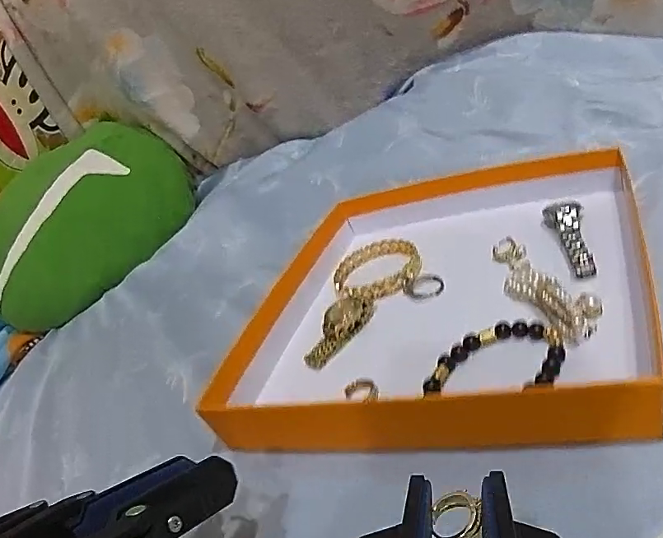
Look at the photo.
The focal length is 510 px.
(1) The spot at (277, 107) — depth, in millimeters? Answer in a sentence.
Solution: From the lens, the spot at (277, 107) is about 634 mm away.
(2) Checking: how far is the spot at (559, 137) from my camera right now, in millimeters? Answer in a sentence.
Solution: Along the camera's viewing axis, the spot at (559, 137) is 379 mm out.
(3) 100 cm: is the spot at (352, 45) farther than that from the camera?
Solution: No.
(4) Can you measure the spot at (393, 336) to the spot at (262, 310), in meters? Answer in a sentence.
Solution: Taking depth into account, the spot at (393, 336) and the spot at (262, 310) are 0.079 m apart.
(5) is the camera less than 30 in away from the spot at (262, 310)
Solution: Yes.
